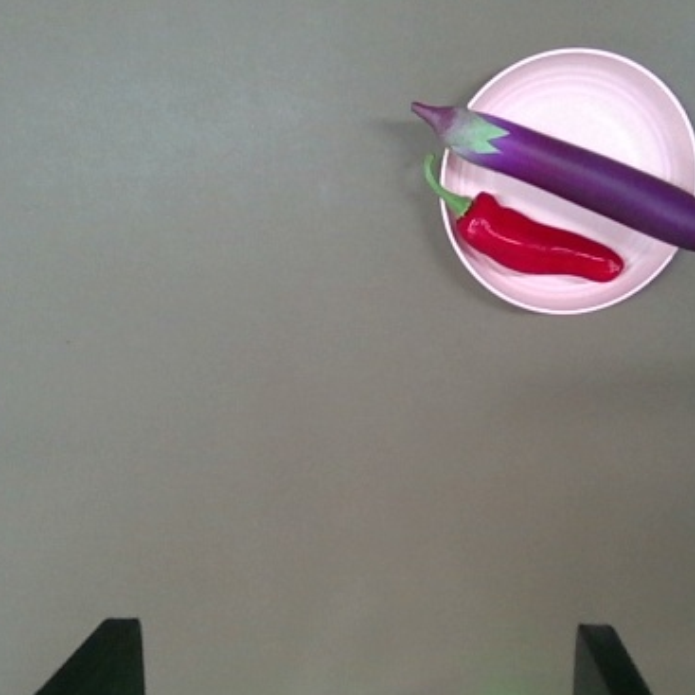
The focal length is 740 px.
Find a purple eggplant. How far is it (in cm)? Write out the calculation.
Pixel: (595, 182)
Edges: (562, 195), (582, 148)
Apparent size = √((582 − 562)² + (195 − 148)²) = 51 px
True size ≈ 3.6 cm
Depth = focal length × true size ÷ apparent size = 740 × 3.6 ÷ 51 = 52.2 cm
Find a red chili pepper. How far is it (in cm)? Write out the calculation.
Pixel: (533, 249)
Edges: (441, 197), (605, 281)
Apparent size = √((605 − 441)² + (281 − 197)²) = 184 px
True size ≈ 14.5 cm
Depth = focal length × true size ÷ apparent size = 740 × 14.5 ÷ 184 = 58.3 cm
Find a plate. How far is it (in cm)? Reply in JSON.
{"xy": [586, 97], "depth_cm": 55.7}
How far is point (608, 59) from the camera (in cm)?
54.1
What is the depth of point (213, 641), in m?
0.728
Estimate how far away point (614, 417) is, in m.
0.640
